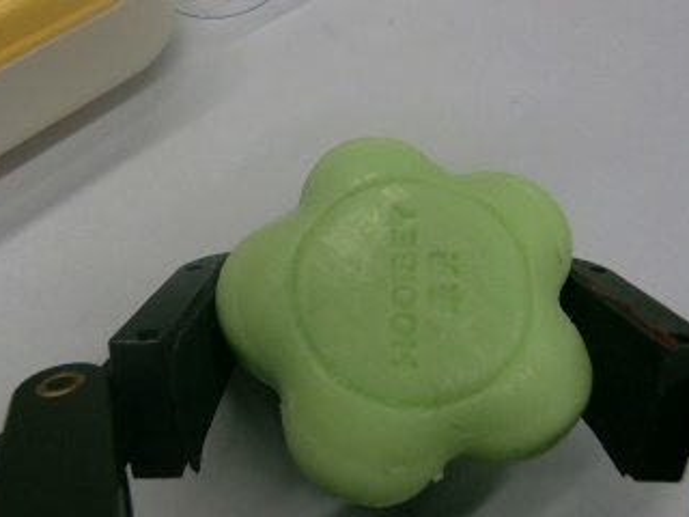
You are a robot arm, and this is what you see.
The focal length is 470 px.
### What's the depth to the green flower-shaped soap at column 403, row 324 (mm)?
70 mm

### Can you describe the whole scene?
A light green, flower-shaped object with raised or stamped lettering in a circle on its face sits between two black gripper jaws. Beneath it is a plain whitish surface. In the top left corner, part of a white object with a yellow top is visible, with a bit of something clear beside it.

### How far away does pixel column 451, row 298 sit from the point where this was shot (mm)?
71 mm

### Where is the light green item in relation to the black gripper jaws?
Between them

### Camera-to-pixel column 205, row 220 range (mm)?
146 mm

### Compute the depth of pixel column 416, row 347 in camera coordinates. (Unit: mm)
69 mm

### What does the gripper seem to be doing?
Grasping a flower-shaped object

